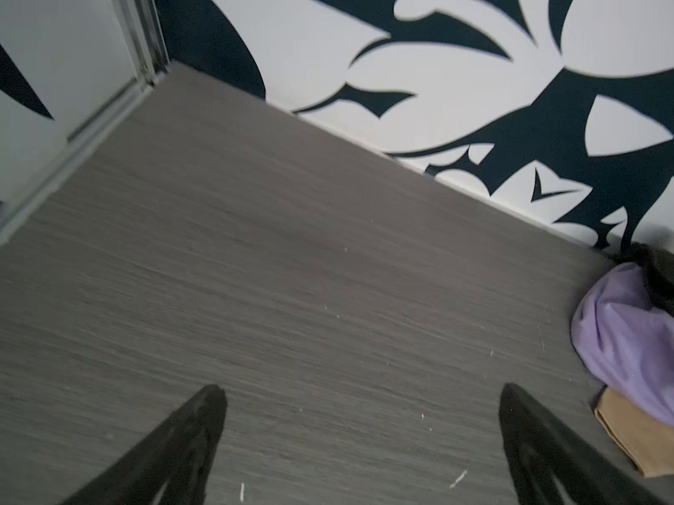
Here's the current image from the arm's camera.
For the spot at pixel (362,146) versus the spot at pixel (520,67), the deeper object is the spot at pixel (362,146).
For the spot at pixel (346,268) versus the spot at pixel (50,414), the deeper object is the spot at pixel (346,268).
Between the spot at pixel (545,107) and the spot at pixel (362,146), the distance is 24.5 cm.
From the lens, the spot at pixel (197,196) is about 31.4 cm away.
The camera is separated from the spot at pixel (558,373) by 33.0 cm.
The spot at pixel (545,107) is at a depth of 32.6 cm.
